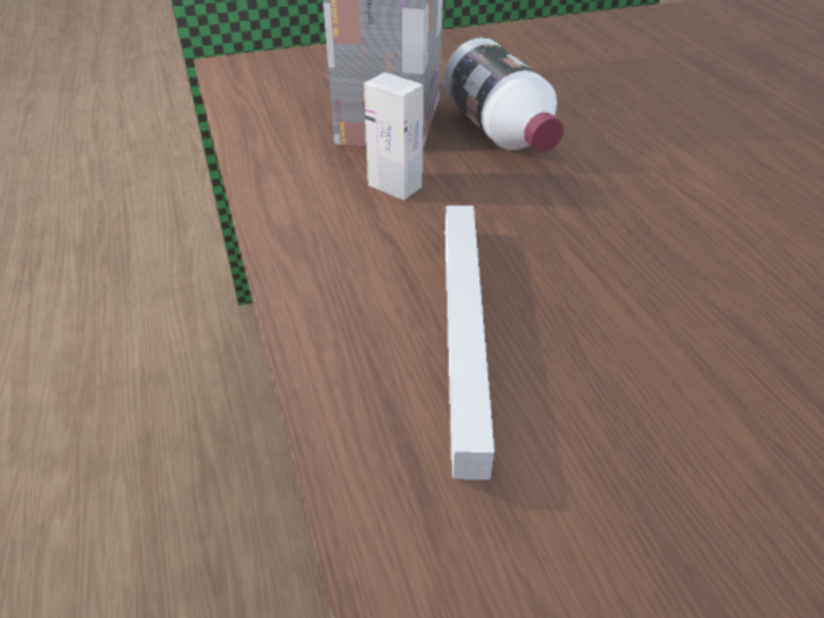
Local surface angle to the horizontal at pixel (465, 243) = 0°
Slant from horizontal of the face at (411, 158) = 90°
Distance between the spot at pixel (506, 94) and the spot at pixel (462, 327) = 9.9 in
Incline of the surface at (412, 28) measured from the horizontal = 90°
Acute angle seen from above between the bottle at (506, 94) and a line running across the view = 68°
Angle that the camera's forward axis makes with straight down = 48°
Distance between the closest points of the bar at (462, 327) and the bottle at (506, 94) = 3.9 in
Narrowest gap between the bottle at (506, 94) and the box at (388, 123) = 3.1 in
